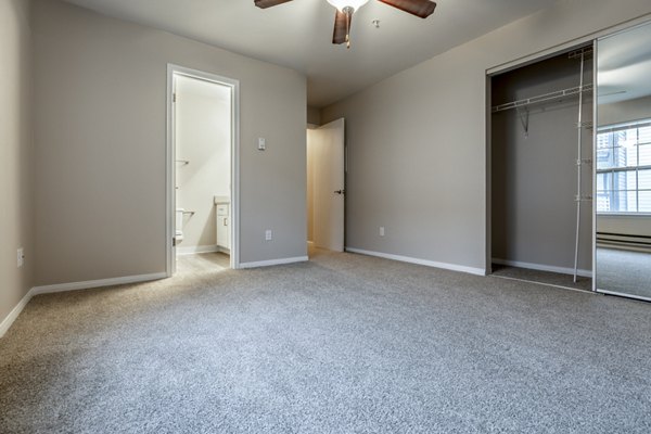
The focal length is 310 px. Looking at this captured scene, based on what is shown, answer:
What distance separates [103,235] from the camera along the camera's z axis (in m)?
2.71

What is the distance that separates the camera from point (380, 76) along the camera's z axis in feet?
13.4

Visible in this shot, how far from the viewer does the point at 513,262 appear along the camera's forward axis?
3584 millimetres

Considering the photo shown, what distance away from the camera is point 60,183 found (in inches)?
99.4

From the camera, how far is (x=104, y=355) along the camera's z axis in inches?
56.7

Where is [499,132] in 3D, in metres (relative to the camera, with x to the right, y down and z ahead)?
(2.07, -1.00, 3.67)

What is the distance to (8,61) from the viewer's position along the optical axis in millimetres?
1858

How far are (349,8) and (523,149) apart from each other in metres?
2.52

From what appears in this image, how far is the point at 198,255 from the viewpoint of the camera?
453 cm

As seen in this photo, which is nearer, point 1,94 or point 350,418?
point 350,418

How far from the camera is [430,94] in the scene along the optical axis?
3629 millimetres

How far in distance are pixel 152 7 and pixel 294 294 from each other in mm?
2684

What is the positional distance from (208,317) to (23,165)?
1712 millimetres

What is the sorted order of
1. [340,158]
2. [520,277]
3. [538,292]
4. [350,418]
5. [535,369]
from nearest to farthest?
[350,418] → [535,369] → [538,292] → [520,277] → [340,158]

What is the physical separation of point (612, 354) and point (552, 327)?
1.10 ft

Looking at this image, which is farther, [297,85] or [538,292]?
[297,85]

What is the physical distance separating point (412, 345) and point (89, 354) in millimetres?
1551

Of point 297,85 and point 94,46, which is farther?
point 297,85

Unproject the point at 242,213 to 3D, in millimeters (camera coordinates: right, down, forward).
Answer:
(-940, -43, 3490)

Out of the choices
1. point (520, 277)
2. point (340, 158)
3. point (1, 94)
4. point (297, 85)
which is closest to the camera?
point (1, 94)

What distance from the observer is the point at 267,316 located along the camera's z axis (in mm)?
1972

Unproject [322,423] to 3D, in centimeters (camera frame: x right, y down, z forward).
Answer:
(-1, 66, 99)

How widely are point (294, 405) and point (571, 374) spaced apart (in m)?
1.14
